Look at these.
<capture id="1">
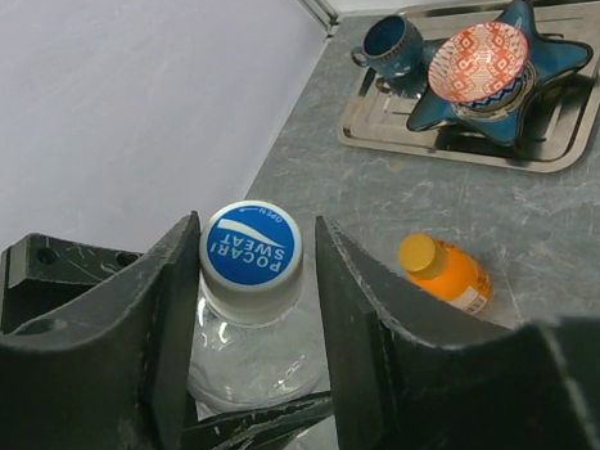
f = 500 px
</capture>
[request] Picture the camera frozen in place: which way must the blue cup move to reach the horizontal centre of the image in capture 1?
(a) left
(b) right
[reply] (a)
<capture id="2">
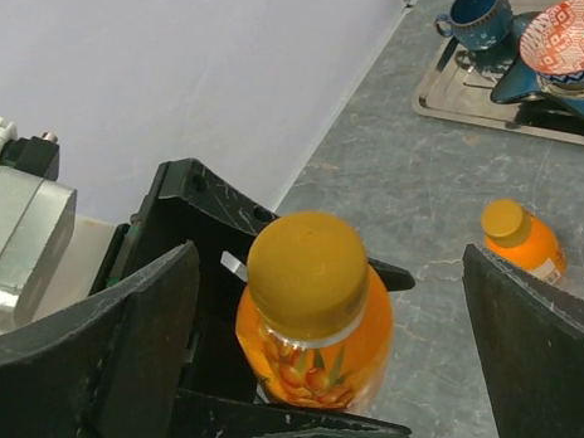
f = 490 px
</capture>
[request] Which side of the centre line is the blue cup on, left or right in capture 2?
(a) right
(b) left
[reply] (a)
